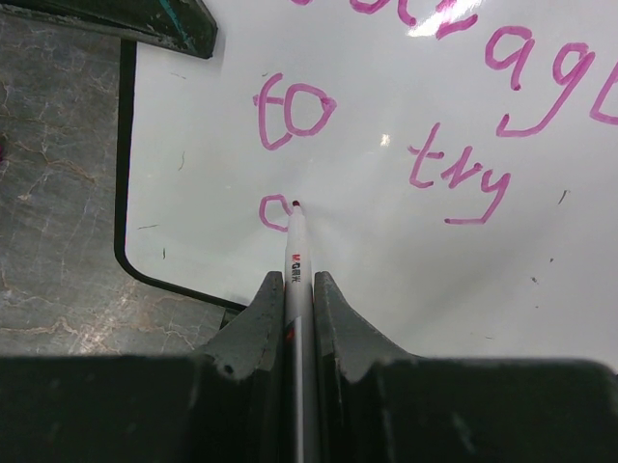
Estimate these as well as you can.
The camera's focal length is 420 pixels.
* **more remote of pixel (395, 231) and pixel (519, 381):** Pixel (395, 231).
* **pixel (565, 33) → pixel (514, 372) length:** 15.5 cm.
* **camera-to-pixel (487, 126) distance:** 16.6 cm.
* **distance from camera to pixel (514, 372):** 3.4 cm.
* **pixel (565, 33) camera distance:** 14.4 cm.
* **camera-to-pixel (167, 108) distance:** 17.4 cm.
* **pixel (487, 126) distance from pixel (387, 113):** 4.0 cm.
